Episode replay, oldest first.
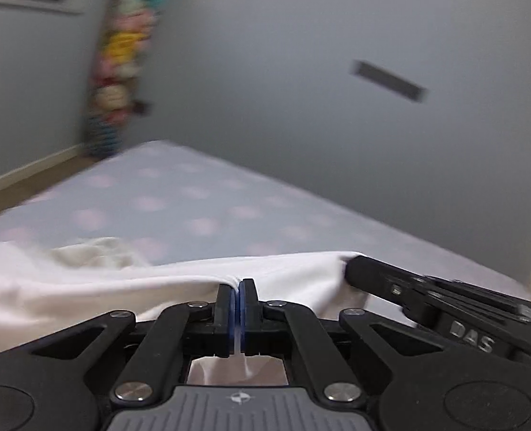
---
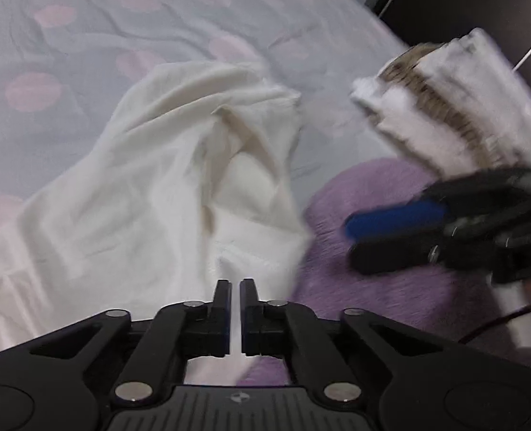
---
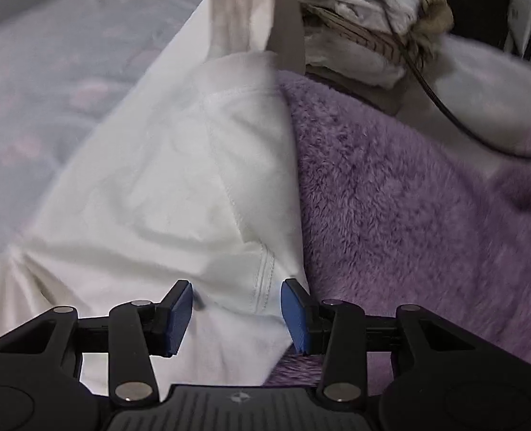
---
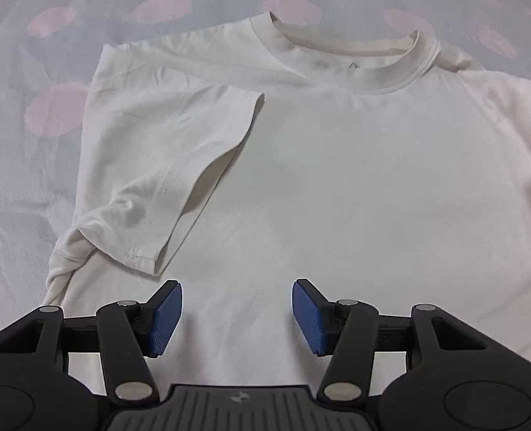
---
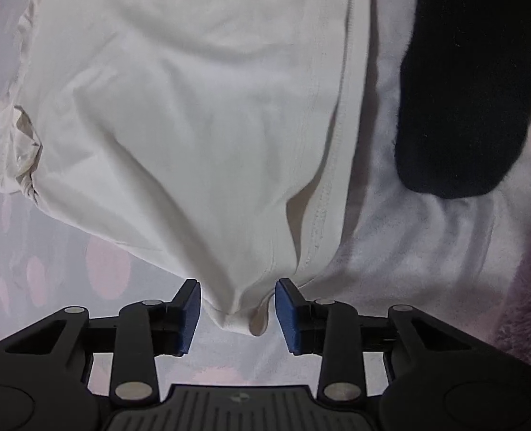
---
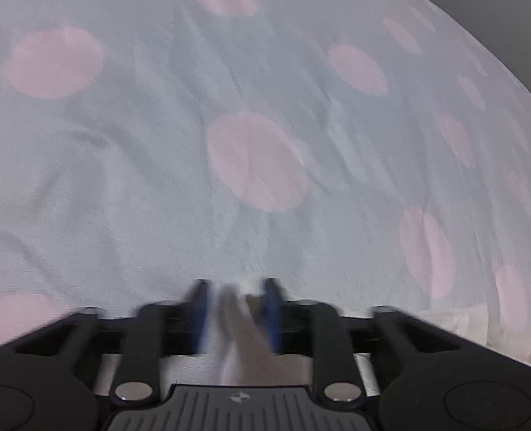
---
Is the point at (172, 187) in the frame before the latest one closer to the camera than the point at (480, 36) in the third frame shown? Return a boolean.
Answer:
True
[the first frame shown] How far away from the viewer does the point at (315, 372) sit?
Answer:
Approx. 0.07 m
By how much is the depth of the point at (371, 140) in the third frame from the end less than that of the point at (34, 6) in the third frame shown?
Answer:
1.02 m
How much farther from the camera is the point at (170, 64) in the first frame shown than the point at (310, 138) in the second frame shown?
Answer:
1.31 m
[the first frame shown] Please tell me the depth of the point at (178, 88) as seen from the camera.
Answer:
Approx. 1.77 m
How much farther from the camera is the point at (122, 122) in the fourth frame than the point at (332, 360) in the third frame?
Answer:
0.17 m
